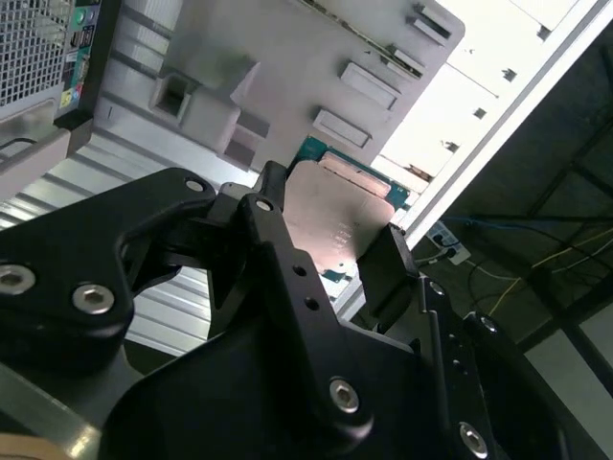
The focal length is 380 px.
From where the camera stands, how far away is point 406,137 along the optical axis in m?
0.378

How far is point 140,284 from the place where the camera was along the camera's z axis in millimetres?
98

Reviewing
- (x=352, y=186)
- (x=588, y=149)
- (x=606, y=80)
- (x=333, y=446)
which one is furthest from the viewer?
(x=588, y=149)

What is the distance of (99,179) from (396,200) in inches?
14.60

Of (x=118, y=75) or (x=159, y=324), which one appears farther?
(x=159, y=324)

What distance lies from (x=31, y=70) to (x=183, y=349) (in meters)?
0.419

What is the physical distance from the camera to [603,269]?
4.813ft

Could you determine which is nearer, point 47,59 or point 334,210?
point 334,210

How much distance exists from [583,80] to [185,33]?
1.228 m

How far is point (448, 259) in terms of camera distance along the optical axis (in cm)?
144.8

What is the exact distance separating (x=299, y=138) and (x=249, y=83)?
0.069 metres

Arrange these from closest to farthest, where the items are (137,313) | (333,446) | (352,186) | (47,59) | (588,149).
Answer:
1. (333,446)
2. (352,186)
3. (47,59)
4. (137,313)
5. (588,149)

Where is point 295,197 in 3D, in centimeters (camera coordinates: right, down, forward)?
(-0.4, -1.1, 14.3)

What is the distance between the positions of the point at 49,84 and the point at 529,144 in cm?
130.0

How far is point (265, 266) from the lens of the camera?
3.47 inches

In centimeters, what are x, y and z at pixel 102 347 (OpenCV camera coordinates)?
(-3.2, 1.9, 5.9)

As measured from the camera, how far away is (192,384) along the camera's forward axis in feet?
0.202

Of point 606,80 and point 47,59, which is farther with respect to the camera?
point 606,80

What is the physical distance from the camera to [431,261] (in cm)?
145.6

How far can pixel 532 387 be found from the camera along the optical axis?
94mm

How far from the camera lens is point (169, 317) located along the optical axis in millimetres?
524

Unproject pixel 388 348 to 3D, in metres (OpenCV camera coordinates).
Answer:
(0.020, 0.029, 0.092)

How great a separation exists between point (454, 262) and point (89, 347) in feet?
5.012
